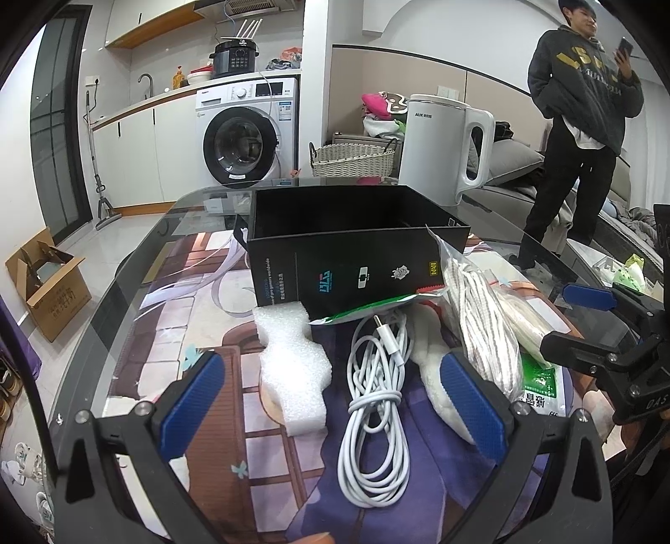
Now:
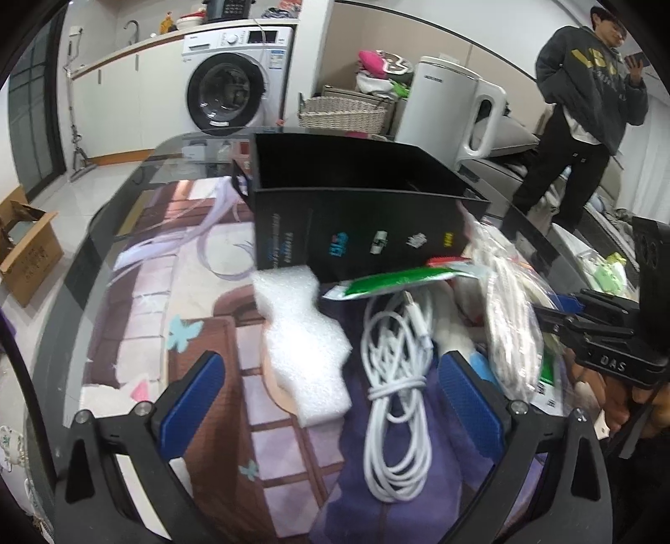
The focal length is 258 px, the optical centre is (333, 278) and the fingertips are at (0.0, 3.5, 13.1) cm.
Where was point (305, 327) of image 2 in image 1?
[292, 350]
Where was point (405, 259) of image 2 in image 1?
[393, 291]
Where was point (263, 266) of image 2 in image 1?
[263, 303]
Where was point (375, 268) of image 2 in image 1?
[364, 301]
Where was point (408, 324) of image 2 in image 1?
[382, 345]
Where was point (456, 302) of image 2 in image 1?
[444, 326]
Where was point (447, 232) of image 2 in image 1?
[431, 261]
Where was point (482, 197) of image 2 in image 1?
[462, 224]
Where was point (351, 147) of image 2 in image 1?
[340, 194]
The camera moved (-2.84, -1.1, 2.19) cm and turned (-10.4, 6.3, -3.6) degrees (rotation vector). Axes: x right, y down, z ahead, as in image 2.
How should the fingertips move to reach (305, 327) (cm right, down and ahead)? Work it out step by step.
In image 1: (292, 350)
Lens distortion: small
Without the rotation = (292, 350) rotated by (10.4, -6.3, 3.6) degrees = (261, 299)
Parallax in x = 261 - 305 = -44 px
Pixels from centre = 261 - 333 = -72 px
Depth = (focal length * move right - pixels from centre * move ahead) / parallax = (258 * (-2.84) - (-72) * 2.19) / (-44) = (-732.72 - (-157.68)) / (-44) = -575.04 / (-44) = 13.1 cm
Right of the camera = (x - centre x) * depth / focal length = (305 - 333) * 13.1 / 258 = -1.4 cm
Down from the camera = (y - centre y) * depth / focal length = (327 - 278) * 13.1 / 258 = 2.5 cm
From the fingertips = (right, down, depth) - fingertips = (-1.4, 2.5, 13.1) - (0.0, 3.5, 13.1) = (-1.4, -1.0, 0.0) cm
Between the fingers? yes
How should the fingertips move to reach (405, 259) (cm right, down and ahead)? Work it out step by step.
In image 1: (393, 291)
Lens distortion: small
Without the rotation = (393, 291) rotated by (10.4, -6.3, 3.6) degrees = (364, 247)
Parallax in x = 364 - 405 = -41 px
Pixels from centre = 364 - 333 = 31 px
Depth = (focal length * move right - pixels from centre * move ahead) / parallax = (258 * (-2.84) - 31 * 2.19) / (-41) = (-732.72 - 67.89) / (-41) = -800.61 / (-41) = 19.5 cm
Right of the camera ~ 5.6 cm
Down from the camera ~ -1.4 cm
From the fingertips = (right, down, depth) - fingertips = (5.6, -1.4, 19.5) - (0.0, 3.5, 13.1) = (5.6, -4.9, 6.4) cm
Between the fingers? no
